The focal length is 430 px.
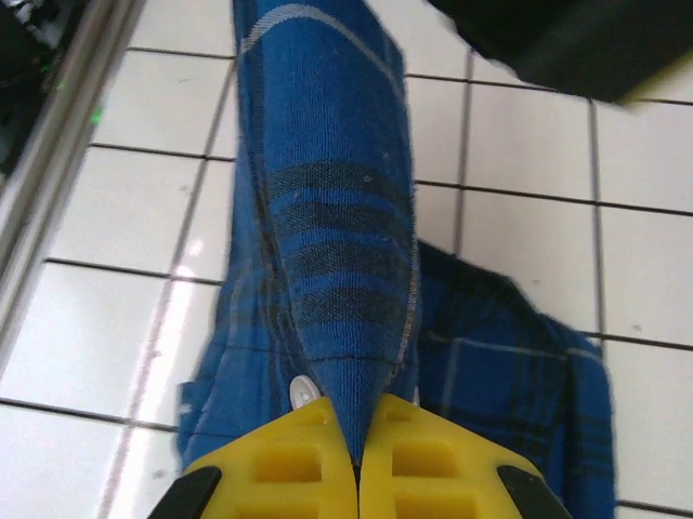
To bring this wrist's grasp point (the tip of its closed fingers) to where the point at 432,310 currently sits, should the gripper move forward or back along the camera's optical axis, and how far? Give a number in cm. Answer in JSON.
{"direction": "forward", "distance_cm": 19.4}

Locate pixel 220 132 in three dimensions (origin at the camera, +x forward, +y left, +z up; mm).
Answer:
(343, 101, 106)

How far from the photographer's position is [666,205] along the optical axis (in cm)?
31.3

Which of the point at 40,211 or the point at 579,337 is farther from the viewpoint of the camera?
the point at 40,211

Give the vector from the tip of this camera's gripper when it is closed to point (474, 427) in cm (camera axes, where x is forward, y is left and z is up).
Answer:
(16.6, -7.6, -6.5)

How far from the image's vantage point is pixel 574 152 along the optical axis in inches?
12.96

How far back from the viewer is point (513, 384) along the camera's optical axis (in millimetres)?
265

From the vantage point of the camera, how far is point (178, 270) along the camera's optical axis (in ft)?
1.008

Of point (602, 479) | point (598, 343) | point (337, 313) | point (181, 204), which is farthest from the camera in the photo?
point (181, 204)

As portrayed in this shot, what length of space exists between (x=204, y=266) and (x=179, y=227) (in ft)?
0.125

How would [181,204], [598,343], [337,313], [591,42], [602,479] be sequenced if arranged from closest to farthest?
[337,313] < [591,42] < [602,479] < [598,343] < [181,204]

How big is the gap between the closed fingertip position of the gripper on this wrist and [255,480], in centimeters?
3.5

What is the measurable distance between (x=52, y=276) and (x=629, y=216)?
0.425 meters

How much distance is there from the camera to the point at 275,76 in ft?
0.303

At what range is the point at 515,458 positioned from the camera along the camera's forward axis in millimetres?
64

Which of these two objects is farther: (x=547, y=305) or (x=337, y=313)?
(x=547, y=305)

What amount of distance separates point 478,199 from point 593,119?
122mm

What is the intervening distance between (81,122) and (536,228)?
37.0cm

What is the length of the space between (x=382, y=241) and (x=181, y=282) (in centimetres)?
25.3

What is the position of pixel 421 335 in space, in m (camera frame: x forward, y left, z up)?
(0.282, -0.050, -0.047)

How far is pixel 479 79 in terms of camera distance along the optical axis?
353 millimetres

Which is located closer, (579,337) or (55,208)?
(579,337)

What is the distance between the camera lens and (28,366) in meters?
0.289

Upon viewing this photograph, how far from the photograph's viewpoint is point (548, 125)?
337 millimetres

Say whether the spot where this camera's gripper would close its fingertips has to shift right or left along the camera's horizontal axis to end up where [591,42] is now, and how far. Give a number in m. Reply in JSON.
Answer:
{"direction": "right", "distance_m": 0.059}

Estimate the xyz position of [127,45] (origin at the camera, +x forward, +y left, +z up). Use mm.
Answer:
(374, 193, 193)
